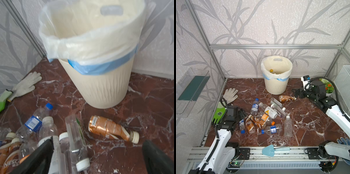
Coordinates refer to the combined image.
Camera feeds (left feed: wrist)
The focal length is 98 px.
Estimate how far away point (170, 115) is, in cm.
35.1
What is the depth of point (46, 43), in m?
0.203
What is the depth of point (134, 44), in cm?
19.2
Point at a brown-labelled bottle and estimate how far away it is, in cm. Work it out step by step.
Location: (108, 128)
Edge pixels: (88, 121), (139, 138)
Size in pixels = √((139 − 88)² + (138 − 121)²) = 54 px
Physical size ≈ 16.7 cm
Distance from the camera = focal length × physical size / size in pixels = 98 × 16.7 / 54 = 30.3 cm
